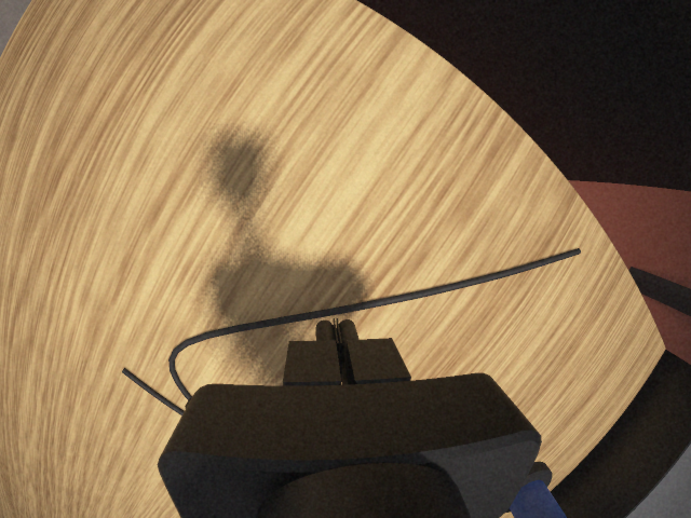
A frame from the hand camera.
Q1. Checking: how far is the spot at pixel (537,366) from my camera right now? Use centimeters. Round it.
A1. Approx. 28 centimeters

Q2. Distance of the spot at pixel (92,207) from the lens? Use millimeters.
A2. Approx. 202 millimeters

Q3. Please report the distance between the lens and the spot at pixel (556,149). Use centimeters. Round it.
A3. Approx. 68 centimeters

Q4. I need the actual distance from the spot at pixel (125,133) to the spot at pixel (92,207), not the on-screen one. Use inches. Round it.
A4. Approx. 3 inches

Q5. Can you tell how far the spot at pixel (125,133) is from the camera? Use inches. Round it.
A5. Approx. 8 inches

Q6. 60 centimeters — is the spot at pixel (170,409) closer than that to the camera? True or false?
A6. True

